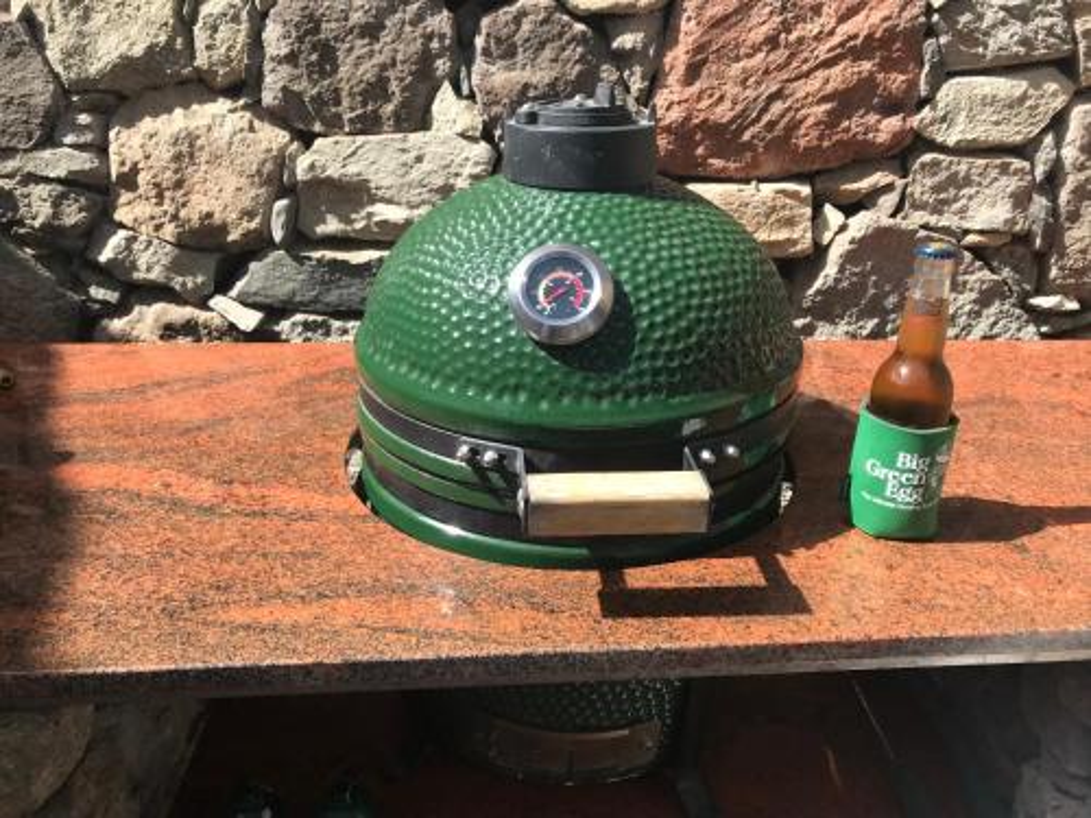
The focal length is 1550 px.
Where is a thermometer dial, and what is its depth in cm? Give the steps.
Location: (561, 293)
Opposite edges: (509, 297), (612, 291)
Size in the image = sqrt((612 - 509)^2 + (297 - 291)^2) = 103 px
Actual size ≈ 7.7 cm
Depth = focal length * actual size / size in the image = 1550 * 7.7 / 103 = 115.9 cm
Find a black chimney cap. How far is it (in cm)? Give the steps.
Location: (581, 142)
Opposite edges: (505, 145), (653, 142)
Size in the image = sqrt((653 - 505)^2 + (145 - 142)^2) = 148 px
Actual size ≈ 11.8 cm
Depth = focal length * actual size / size in the image = 1550 * 11.8 / 148 = 123.6 cm
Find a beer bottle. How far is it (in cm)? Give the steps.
Location: (919, 347)
Opposite edges: (908, 426), (937, 243)
Size in the image = sqrt((937 - 908)^2 + (426 - 243)^2) = 185 px
Actual size ≈ 14.7 cm
Depth = focal length * actual size / size in the image = 1550 * 14.7 / 185 = 123.2 cm
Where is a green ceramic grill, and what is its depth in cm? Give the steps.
Location: (577, 361)
Opposite edges: (520, 561), (642, 112)
Size in the image = sqrt((642 - 520)^2 + (561 - 112)^2) = 465 px
Actual size ≈ 36.2 cm
Depth = focal length * actual size / size in the image = 1550 * 36.2 / 465 = 120.7 cm
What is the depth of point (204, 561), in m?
1.253
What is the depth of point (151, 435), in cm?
145.7
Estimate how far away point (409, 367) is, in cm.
121.9
